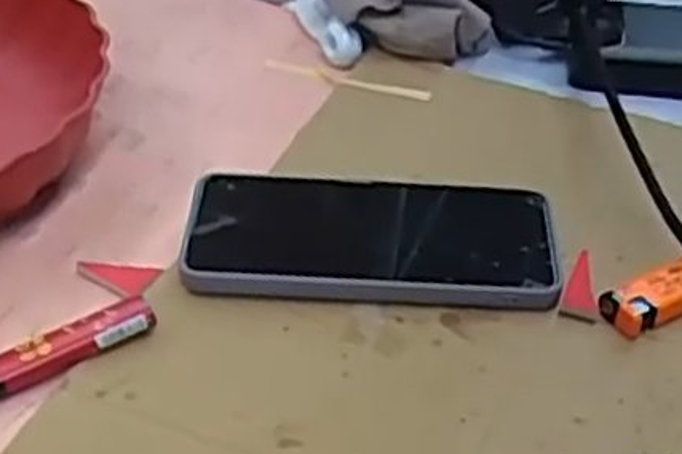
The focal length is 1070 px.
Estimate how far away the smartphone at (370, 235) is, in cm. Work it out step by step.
Edge pixels: (185, 232), (557, 252)
Actual span across the line of sight: about 16.7 cm
Span in the image = sqrt((557 - 185)^2 + (252 - 232)^2) = 373 px
Distance from the camera = focal length * actual span / span in the image = 1070 * 16.7 / 373 = 47.9 cm
